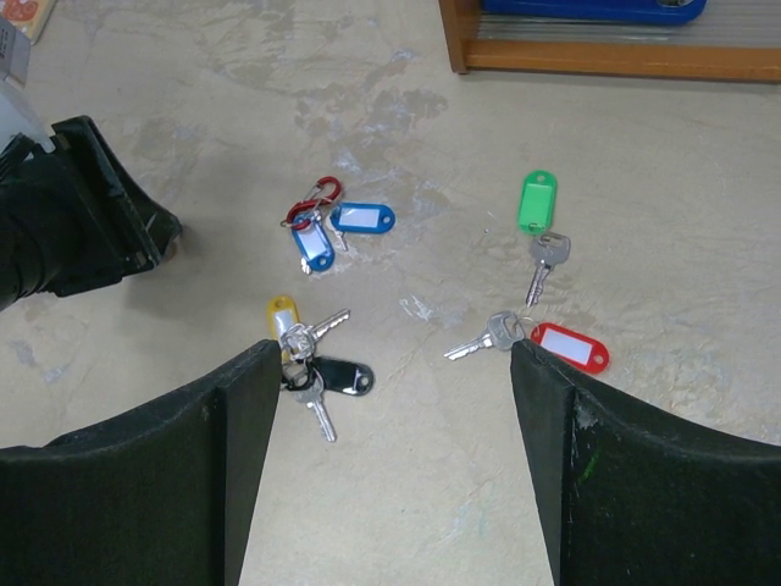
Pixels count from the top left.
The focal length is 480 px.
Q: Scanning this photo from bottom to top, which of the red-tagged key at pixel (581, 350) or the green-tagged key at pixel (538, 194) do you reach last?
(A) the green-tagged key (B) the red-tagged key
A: (A) the green-tagged key
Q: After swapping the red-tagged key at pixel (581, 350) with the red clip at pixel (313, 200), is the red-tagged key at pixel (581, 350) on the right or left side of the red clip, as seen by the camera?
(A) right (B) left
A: (B) left
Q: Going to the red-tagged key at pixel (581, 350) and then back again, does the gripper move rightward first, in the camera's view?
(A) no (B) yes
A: (B) yes
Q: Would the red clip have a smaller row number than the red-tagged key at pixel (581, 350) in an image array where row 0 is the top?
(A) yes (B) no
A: (A) yes
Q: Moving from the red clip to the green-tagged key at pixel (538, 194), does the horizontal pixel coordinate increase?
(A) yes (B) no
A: (A) yes
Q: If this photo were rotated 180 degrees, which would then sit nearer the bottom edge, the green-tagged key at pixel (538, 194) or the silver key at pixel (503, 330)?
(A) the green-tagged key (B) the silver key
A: (A) the green-tagged key
